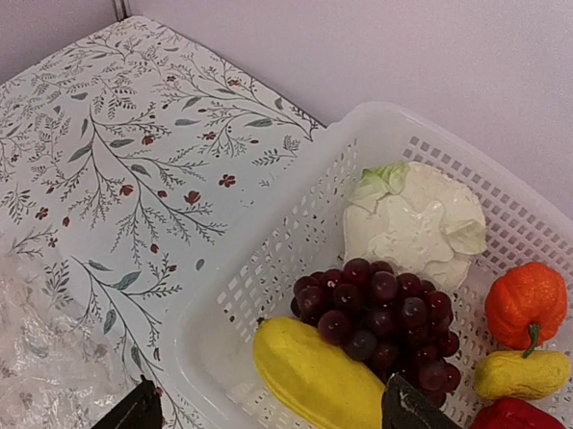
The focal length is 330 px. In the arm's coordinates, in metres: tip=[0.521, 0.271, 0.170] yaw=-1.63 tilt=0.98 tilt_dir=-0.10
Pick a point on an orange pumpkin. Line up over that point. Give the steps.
Orange pumpkin: at (527, 308)
Where the gripper would land: (260, 401)
Offset right in the picture ≈ 0.211 m
Offset up in the picture ≈ 0.041 m
Picture right, in the arm's axes = (cos(yaw), sin(yaw)) = (cos(-1.63), sin(-1.63)) = (-0.059, -0.998)
Picture up, in the arm's axes = (-sin(yaw), cos(yaw)) = (0.998, -0.059)
Move = offset right × picture right + offset up × picture up = 0.211 × (-0.059, -0.998) + 0.041 × (0.998, -0.059) = (0.028, -0.213) m
New position = tip + move = (0.521, 0.271) + (0.028, -0.213) = (0.549, 0.058) m
Distance to move = √(0.028² + (-0.213)²) = 0.215 m
Lined up before moving (within 0.02 m)? 0.215 ≥ 0.02, so no
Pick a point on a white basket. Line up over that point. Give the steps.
White basket: at (289, 236)
Where the gripper would land: (260, 401)
Offset right in the picture ≈ 0.018 m
Offset up in the picture ≈ 0.102 m
Picture right, in the arm's axes = (cos(yaw), sin(yaw)) = (cos(-1.63), sin(-1.63)) = (-0.059, -0.998)
Picture up, in the arm's axes = (-sin(yaw), cos(yaw)) = (0.998, -0.059)
Move = offset right × picture right + offset up × picture up = 0.018 × (-0.059, -0.998) + 0.102 × (0.998, -0.059) = (0.101, -0.024) m
New position = tip + move = (0.521, 0.271) + (0.101, -0.024) = (0.622, 0.247) m
Distance to move = √(0.101² + (-0.024)²) = 0.104 m
Lined up before moving (within 0.02 m)? 0.104 ≥ 0.02, so no
